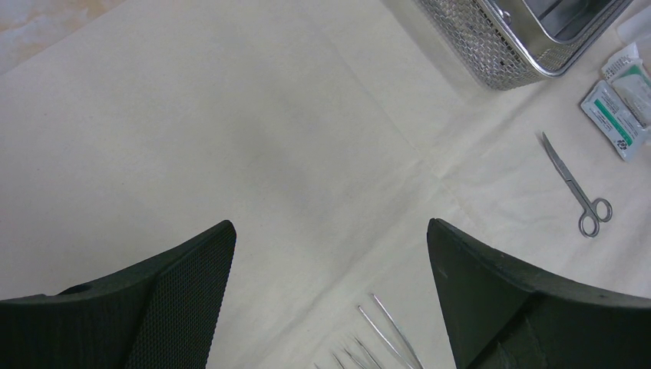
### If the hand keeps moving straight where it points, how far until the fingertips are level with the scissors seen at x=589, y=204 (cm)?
14.5 centimetres

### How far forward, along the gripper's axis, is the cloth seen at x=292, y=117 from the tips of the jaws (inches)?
6.3 inches

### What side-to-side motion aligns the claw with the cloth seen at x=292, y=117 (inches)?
1.4 inches left

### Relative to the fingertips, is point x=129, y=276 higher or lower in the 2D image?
lower

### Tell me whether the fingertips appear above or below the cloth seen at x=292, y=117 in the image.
below

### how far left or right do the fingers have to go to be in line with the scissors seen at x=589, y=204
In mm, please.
296 millimetres right

